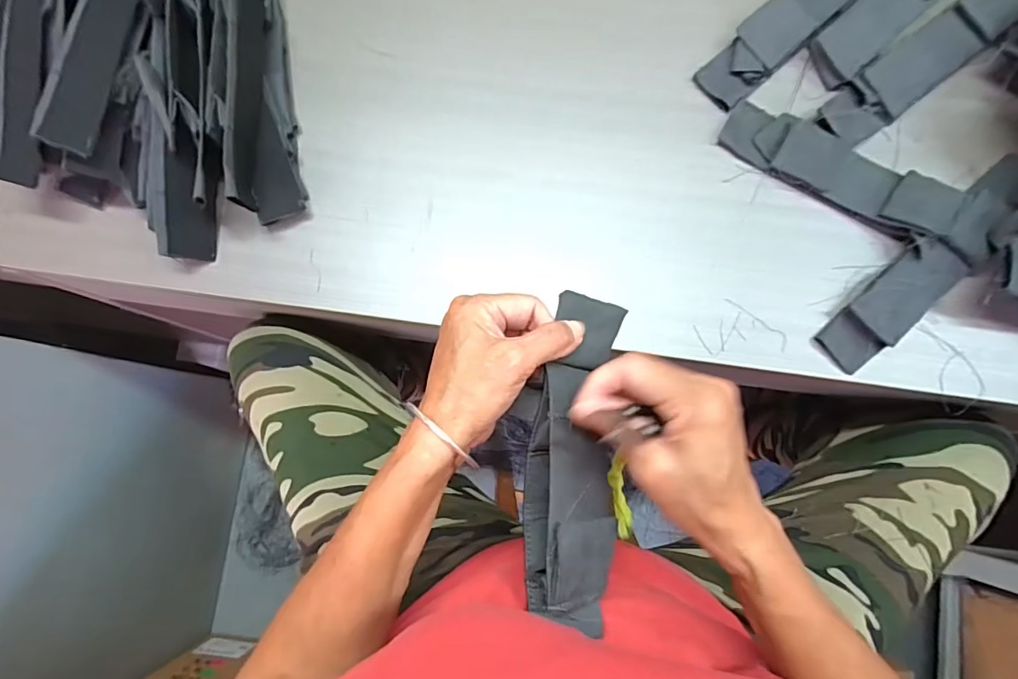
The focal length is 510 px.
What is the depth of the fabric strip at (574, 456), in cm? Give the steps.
Edge pixels: (578, 292), (563, 624)
Actual span ≈ 20.0 cm
Apparent span = √((578 − 563)² + (624 − 292)²) = 332 px
Distance from the camera = focal length × actual span ÷ apparent span = 510 × 20.0 ÷ 332 = 30.7 cm
